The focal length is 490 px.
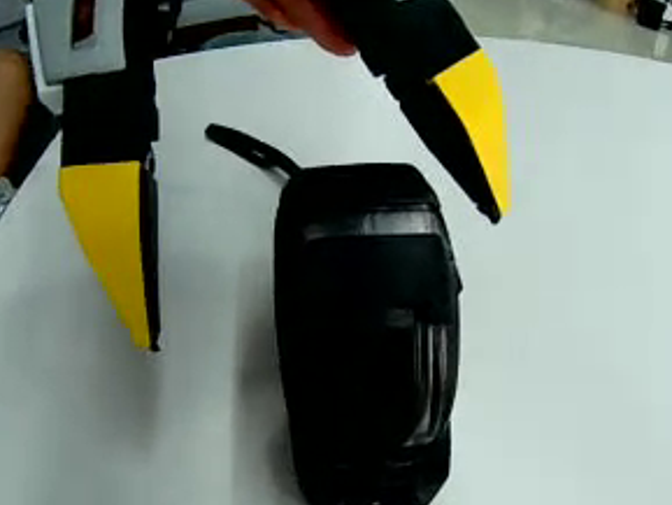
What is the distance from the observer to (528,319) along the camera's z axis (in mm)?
194

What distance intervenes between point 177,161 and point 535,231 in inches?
8.38

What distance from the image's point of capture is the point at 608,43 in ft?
9.69

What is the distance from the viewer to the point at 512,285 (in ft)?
0.69

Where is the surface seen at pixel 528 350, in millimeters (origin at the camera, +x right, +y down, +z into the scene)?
(77, 37, 182)

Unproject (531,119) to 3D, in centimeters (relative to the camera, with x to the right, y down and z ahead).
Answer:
(13.8, -9.7, 32.5)

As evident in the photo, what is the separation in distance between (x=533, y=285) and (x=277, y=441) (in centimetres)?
12.9

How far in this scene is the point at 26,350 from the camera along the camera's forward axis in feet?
0.62

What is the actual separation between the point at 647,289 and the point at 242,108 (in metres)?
0.28

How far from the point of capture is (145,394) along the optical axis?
0.565ft

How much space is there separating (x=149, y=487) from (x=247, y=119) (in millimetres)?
251

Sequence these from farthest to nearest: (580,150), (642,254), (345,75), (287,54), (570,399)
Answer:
(287,54)
(345,75)
(580,150)
(642,254)
(570,399)

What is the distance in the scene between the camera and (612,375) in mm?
171

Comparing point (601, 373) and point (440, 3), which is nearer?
point (440, 3)

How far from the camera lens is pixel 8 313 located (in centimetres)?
20.6

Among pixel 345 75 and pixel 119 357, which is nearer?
pixel 119 357

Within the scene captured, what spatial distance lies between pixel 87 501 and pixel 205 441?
0.05 m

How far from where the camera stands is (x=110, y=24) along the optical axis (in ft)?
0.33

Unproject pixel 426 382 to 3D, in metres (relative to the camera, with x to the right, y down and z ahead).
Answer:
(0.021, 0.030, 0.110)

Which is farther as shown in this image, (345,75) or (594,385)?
(345,75)

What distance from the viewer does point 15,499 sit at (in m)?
0.14

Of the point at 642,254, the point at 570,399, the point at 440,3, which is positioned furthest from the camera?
the point at 642,254

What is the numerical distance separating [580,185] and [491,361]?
14.7 cm
